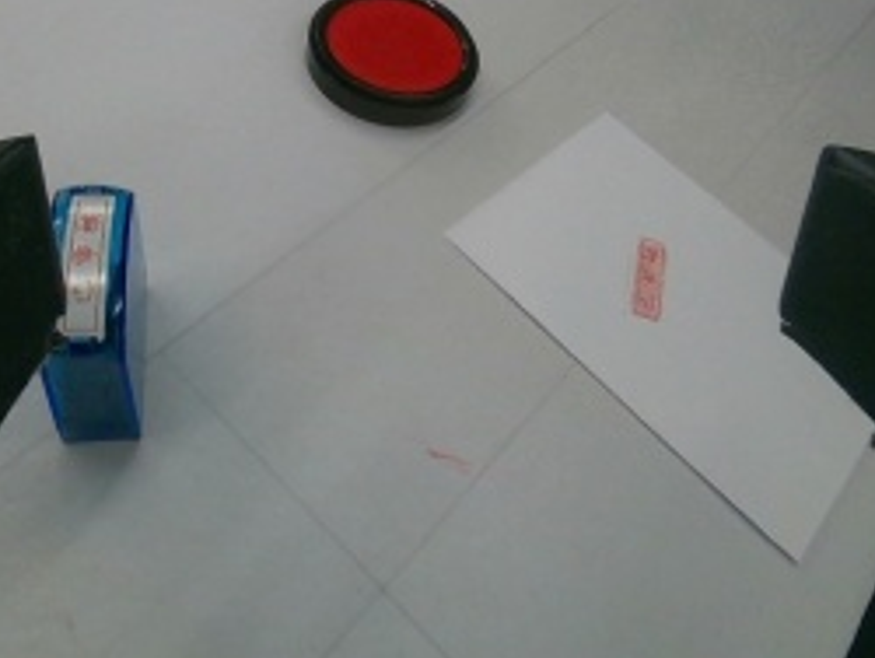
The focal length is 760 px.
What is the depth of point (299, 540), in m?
0.202
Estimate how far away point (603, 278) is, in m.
0.271
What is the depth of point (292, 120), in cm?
28.5
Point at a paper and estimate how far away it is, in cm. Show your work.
Pixel: (621, 253)
Edge pixels: (533, 169), (851, 470)
Size in the image = sqrt((851 - 533)^2 + (470 - 169)^2) = 438 px
Real size: about 14.7 cm
Depth = focal length * real size / size in the image = 760 * 14.7 / 438 = 25.5 cm
